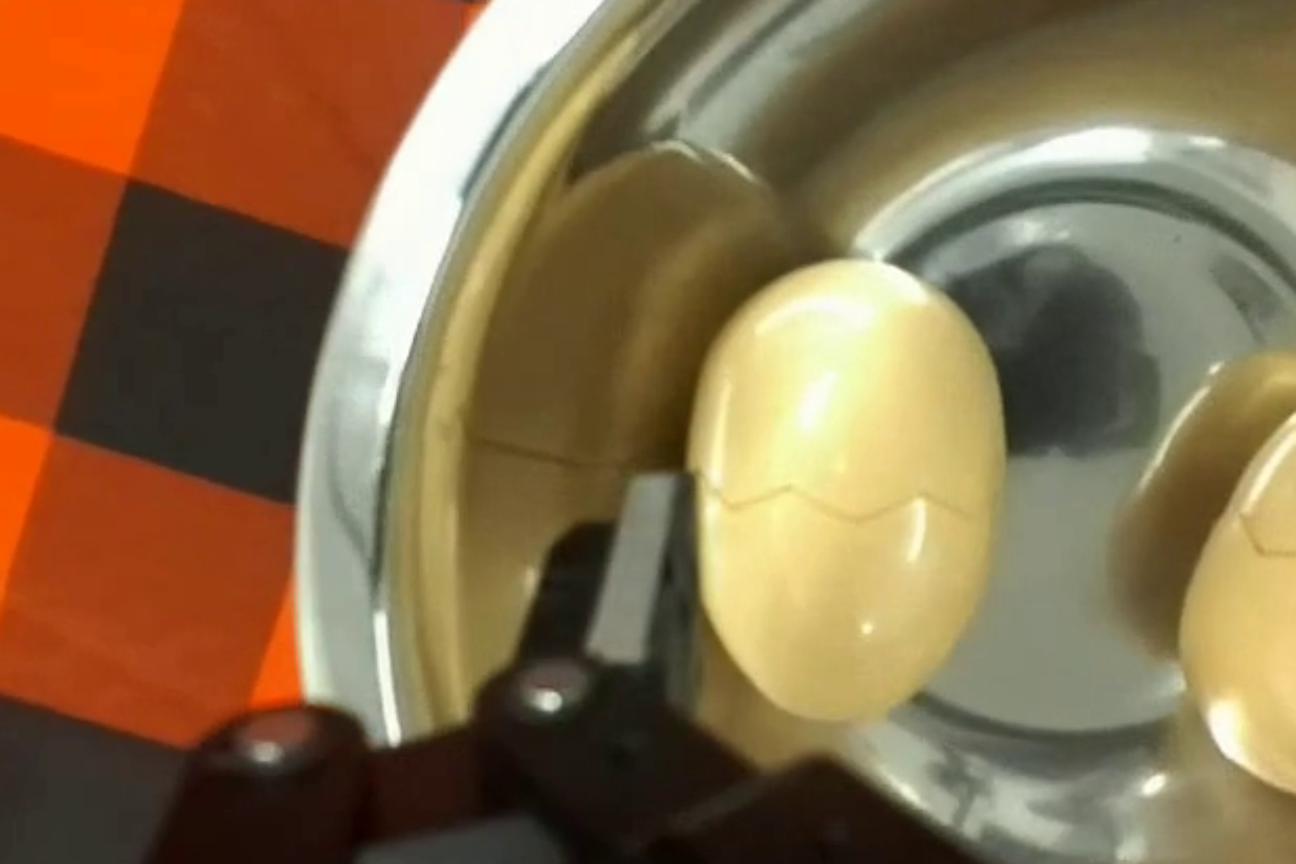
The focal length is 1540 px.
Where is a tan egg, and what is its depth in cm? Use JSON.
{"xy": [846, 416], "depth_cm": 20.2}
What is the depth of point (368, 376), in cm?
16.2
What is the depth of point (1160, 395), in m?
0.239
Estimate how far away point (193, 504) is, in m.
0.237
